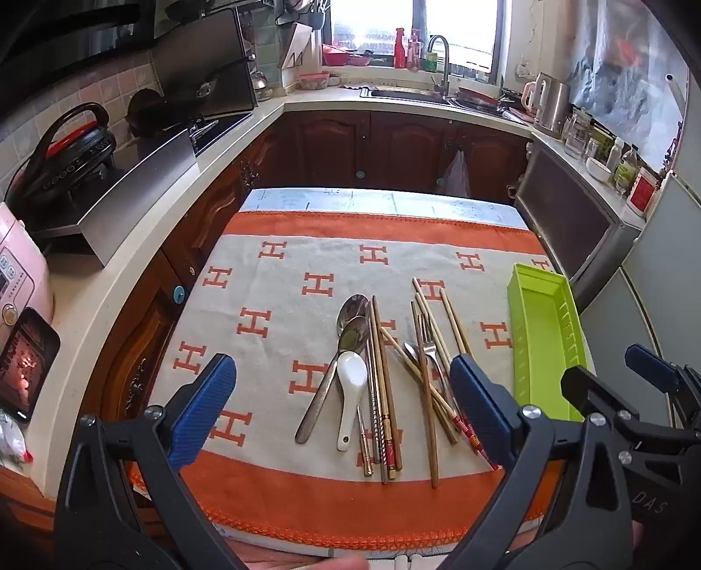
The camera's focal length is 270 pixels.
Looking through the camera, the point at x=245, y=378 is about 305 mm away.
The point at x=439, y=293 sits 393 mm from the camera.
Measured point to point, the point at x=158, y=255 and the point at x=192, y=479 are 374 mm apart.
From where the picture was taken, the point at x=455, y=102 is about 1028 mm away.
